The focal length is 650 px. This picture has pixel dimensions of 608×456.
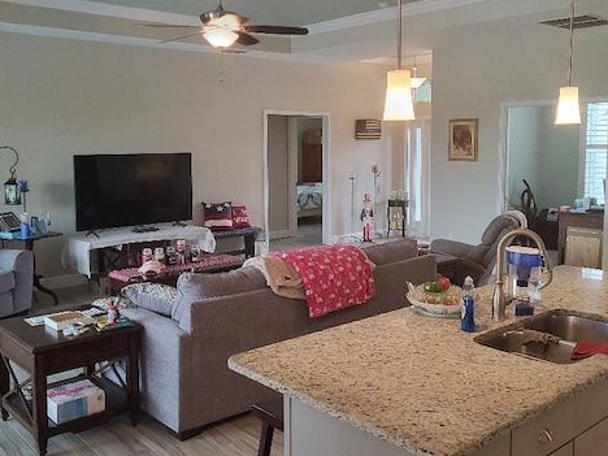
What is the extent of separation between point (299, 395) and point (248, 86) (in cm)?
709

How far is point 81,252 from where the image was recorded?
6.79 meters

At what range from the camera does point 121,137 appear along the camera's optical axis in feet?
24.6

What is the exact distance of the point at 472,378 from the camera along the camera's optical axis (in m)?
2.12

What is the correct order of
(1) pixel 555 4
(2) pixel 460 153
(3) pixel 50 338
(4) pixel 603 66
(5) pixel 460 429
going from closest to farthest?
(5) pixel 460 429 → (3) pixel 50 338 → (1) pixel 555 4 → (4) pixel 603 66 → (2) pixel 460 153

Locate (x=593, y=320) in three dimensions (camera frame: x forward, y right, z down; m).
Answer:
(2.85, 1.25, 0.40)

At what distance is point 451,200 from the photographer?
27.6ft

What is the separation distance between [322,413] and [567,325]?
4.69 feet

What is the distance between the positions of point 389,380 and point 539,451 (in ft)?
1.61

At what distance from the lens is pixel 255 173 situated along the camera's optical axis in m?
8.89

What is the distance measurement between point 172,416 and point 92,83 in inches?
188

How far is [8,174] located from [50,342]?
3840 mm

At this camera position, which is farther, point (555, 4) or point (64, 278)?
point (64, 278)

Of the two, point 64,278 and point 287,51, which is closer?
point 64,278

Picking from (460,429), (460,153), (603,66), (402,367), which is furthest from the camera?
(460,153)

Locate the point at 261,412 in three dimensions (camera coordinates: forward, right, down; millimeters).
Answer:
(2635, -169, 738)

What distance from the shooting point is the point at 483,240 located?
19.9 feet

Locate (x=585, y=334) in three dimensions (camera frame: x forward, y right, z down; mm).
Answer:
(2876, 1228, 464)

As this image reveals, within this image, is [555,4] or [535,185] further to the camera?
[535,185]

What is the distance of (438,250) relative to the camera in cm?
627

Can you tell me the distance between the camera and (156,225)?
777 cm

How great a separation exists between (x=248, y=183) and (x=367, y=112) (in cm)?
255

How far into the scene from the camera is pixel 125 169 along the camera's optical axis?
7.33 meters
